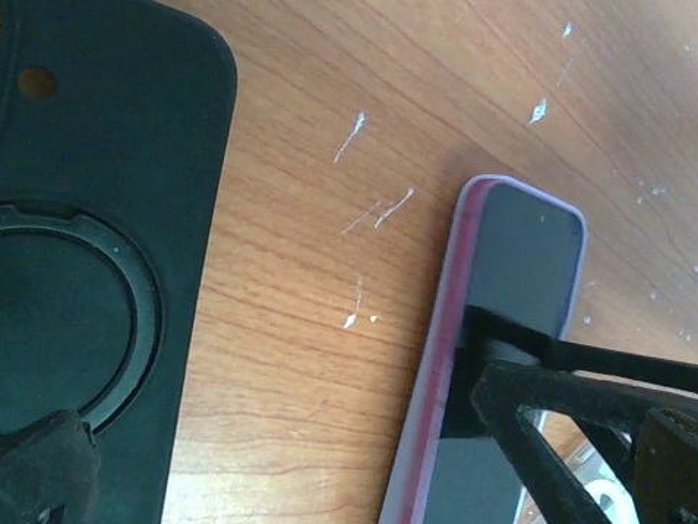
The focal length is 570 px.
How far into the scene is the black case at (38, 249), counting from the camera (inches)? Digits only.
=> 4.7
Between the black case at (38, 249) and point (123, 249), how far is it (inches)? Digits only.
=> 0.7
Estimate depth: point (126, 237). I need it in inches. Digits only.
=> 5.1
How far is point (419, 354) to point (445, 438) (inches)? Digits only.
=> 1.2
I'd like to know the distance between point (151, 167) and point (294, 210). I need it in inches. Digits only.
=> 2.0
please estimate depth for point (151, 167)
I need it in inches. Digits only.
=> 5.1
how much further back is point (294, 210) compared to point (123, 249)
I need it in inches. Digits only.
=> 1.6
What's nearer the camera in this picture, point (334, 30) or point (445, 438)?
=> point (334, 30)
